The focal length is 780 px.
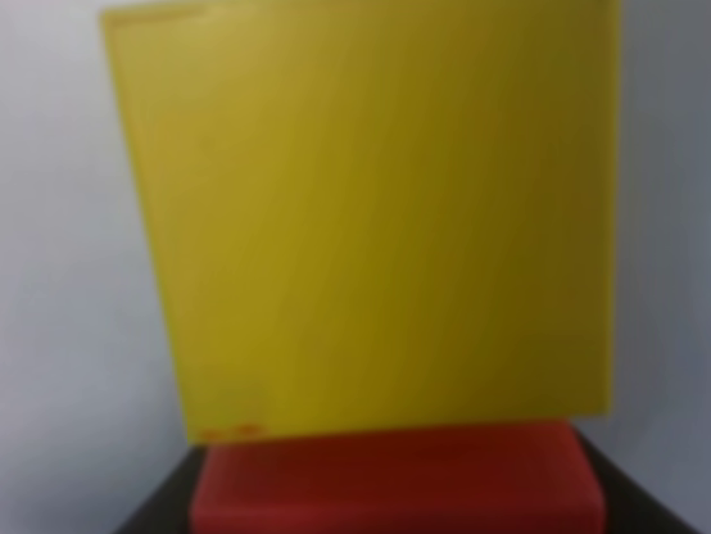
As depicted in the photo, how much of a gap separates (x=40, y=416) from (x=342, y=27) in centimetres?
10.1

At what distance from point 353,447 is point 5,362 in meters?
0.073

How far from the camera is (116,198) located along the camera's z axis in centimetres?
12.8

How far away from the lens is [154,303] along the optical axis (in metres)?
0.135

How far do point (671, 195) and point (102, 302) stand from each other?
0.098 metres

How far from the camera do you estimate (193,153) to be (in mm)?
78

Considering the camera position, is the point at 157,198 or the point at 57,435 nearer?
the point at 157,198

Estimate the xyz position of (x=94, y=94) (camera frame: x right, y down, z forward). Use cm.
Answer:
(-4.1, -2.7, 12.3)

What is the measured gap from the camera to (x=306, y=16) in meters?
0.074

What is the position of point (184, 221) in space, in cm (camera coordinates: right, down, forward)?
(-1.8, -0.5, 8.0)

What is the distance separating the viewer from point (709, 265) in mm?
137

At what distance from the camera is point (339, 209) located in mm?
79

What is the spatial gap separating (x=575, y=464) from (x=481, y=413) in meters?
0.016

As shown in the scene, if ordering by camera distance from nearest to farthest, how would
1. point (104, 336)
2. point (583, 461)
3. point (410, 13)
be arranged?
point (410, 13) < point (583, 461) < point (104, 336)

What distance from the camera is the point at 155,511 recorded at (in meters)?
0.092

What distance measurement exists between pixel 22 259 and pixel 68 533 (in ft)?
0.182

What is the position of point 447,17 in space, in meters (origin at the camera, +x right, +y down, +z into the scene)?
(0.009, -0.024, 0.074)

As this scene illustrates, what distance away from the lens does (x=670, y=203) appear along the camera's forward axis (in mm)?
132

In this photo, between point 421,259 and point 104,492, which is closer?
point 421,259

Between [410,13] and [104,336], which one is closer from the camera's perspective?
[410,13]

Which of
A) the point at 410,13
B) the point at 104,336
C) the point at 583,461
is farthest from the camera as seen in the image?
the point at 104,336

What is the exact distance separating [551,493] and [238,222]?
47 millimetres

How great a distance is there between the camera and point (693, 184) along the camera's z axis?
0.432 feet
